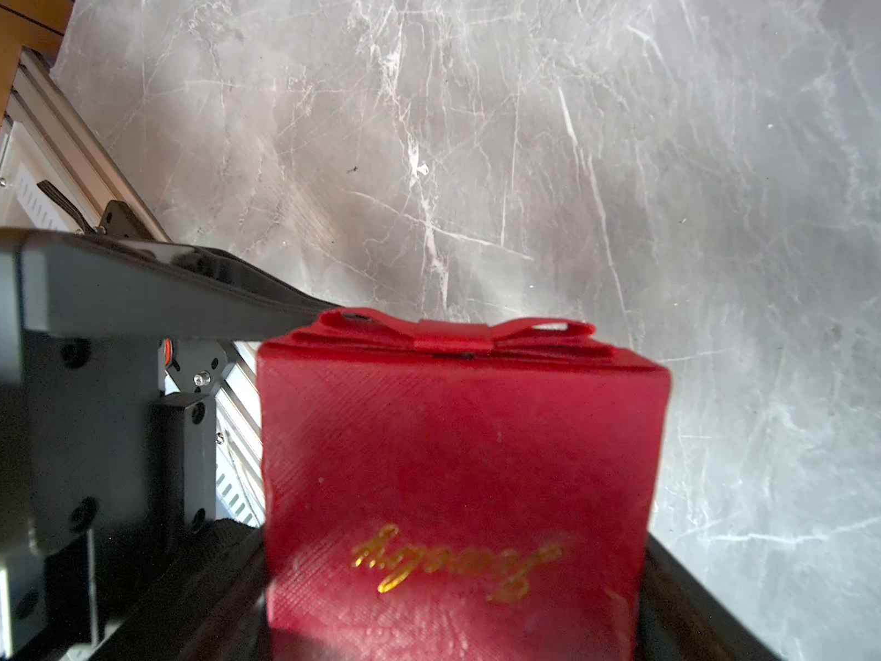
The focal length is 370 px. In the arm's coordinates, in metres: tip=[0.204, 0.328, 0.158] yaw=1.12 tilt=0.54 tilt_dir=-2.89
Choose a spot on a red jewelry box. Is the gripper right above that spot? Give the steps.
Red jewelry box: at (462, 446)
Where the gripper would land: (451, 533)
Offset right in the picture ≈ 0.009 m
Offset up in the picture ≈ 0.029 m
Picture right, in the arm's axes = (cos(yaw), sin(yaw)) = (cos(1.12), sin(1.12)) = (0.436, 0.900)
Picture up, in the arm's axes = (-sin(yaw), cos(yaw)) = (-0.900, 0.436)
Move = offset right * picture right + offset up * picture up = 0.009 * (0.436, 0.900) + 0.029 * (-0.900, 0.436) = (-0.022, 0.021) m
Target = tip + move = (0.204, 0.328) + (-0.022, 0.021) = (0.182, 0.349) m
Distance to move = sqrt((-0.022)^2 + 0.021^2) = 0.030 m
Lined up (within 0.02 m)? 0.030 >= 0.02, so no
